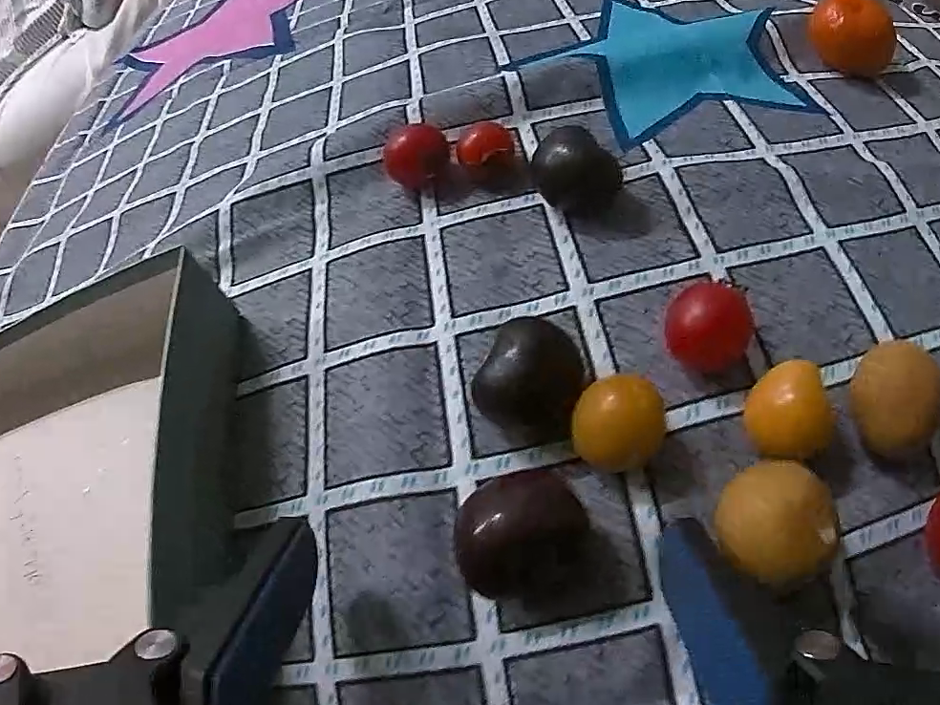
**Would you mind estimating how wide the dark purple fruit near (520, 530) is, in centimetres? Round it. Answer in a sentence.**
The width across the dark purple fruit near (520, 530) works out to 3cm.

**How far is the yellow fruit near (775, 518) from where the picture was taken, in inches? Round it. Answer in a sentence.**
The distance between the lens and the yellow fruit near (775, 518) is 4in.

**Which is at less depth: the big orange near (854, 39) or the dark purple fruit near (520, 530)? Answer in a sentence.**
Out of the big orange near (854, 39) and the dark purple fruit near (520, 530), closest to the camera is the dark purple fruit.

